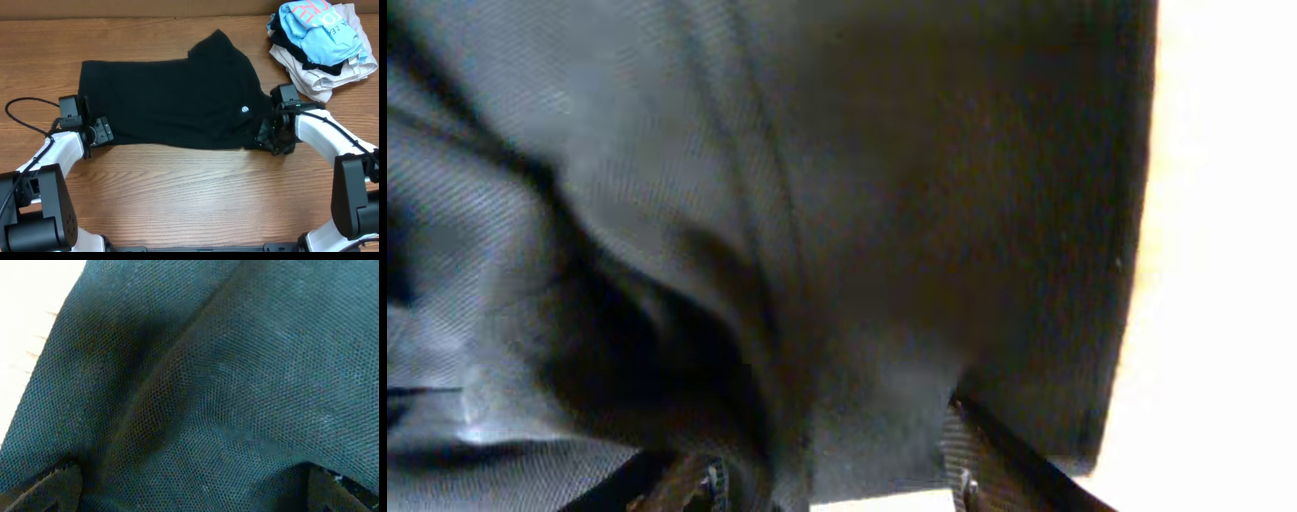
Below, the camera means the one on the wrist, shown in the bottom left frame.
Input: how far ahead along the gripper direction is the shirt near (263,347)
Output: 0.011 metres forward.
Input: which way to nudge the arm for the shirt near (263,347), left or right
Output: Pretty sure it's right.
